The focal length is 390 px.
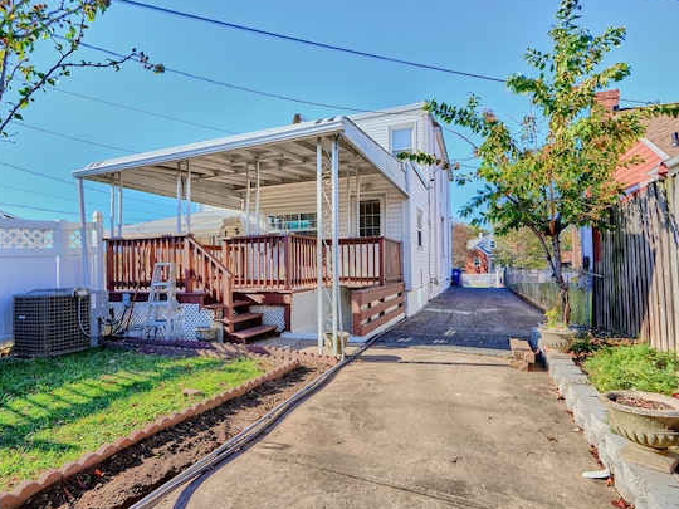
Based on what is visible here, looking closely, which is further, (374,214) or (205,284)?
(374,214)

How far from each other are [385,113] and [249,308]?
7799mm

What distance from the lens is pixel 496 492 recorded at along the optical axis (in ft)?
7.87

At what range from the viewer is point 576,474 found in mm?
2644

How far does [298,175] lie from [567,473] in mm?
8244

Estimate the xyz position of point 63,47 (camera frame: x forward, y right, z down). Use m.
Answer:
(2.67, -1.99, -1.49)

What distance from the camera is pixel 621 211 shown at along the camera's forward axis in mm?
5880

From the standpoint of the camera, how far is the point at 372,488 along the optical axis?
7.85 ft

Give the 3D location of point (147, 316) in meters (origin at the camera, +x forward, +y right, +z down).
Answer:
(6.79, -3.50, 1.12)

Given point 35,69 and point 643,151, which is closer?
point 35,69

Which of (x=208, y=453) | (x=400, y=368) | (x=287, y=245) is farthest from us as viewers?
(x=287, y=245)

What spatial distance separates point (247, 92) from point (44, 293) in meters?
7.79

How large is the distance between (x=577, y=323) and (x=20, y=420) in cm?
846

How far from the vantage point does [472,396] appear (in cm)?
421

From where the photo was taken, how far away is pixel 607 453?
263cm

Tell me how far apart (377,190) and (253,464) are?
8.26 m

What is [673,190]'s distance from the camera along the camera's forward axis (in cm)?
448

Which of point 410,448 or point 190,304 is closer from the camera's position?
point 410,448

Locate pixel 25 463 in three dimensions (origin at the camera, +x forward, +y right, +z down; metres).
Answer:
(2.40, -2.07, 1.38)

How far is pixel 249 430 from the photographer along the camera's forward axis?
3196 mm

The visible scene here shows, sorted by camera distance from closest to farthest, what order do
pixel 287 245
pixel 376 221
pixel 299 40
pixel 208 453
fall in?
pixel 208 453
pixel 287 245
pixel 299 40
pixel 376 221

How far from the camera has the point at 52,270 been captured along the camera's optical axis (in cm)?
651

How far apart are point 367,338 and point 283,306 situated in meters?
1.67
